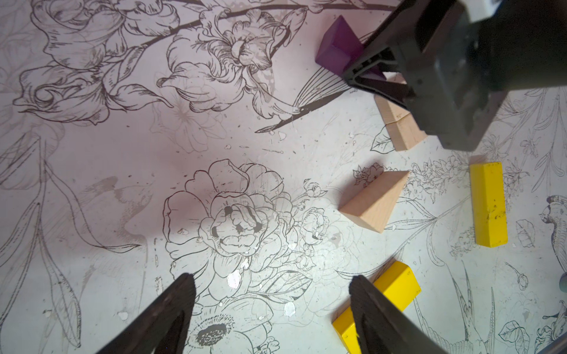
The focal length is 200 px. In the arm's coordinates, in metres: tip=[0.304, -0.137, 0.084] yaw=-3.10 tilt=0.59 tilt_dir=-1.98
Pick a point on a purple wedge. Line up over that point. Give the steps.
Purple wedge: pixel (335, 46)
Where the gripper would land: (249, 242)
Gap right in the picture: about 0.066 m
Gap up in the picture: about 0.150 m
Picture right, in the arm's axes = (cos(yaw), sin(yaw)) = (cos(-3.10), sin(-3.10)) = (-0.999, -0.042)
Picture up, in the arm's axes = (-sin(yaw), cos(yaw)) = (0.042, -0.999)
Move = gap right * picture right + gap up * picture up = 0.066 * (-0.999, -0.042) + 0.150 * (0.042, -0.999) = (-0.060, -0.153) m
New position = tip + move = (0.304, -0.137) + (-0.060, -0.153) = (0.244, -0.290) m
Distance to move = sqrt((-0.060)^2 + (-0.153)^2) = 0.164 m
Lined up to begin with (within 0.02 m)? 0.164 >= 0.02, so no
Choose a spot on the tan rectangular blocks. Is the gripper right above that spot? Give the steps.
Tan rectangular blocks: pixel (399, 129)
Where the gripper would land: (249, 242)
Gap right in the picture: about 0.145 m
Gap up in the picture: about 0.095 m
Picture right, in the arm's axes = (cos(yaw), sin(yaw)) = (cos(-3.10), sin(-3.10)) = (-0.999, -0.042)
Picture up, in the arm's axes = (-sin(yaw), cos(yaw)) = (0.042, -0.999)
Move = gap right * picture right + gap up * picture up = 0.145 * (-0.999, -0.042) + 0.095 * (0.042, -0.999) = (-0.141, -0.101) m
New position = tip + move = (0.304, -0.137) + (-0.141, -0.101) = (0.163, -0.238) m
Distance to move = sqrt((-0.141)^2 + (-0.101)^2) = 0.173 m
Lined up (within 0.02 m)? 0.173 >= 0.02, so no
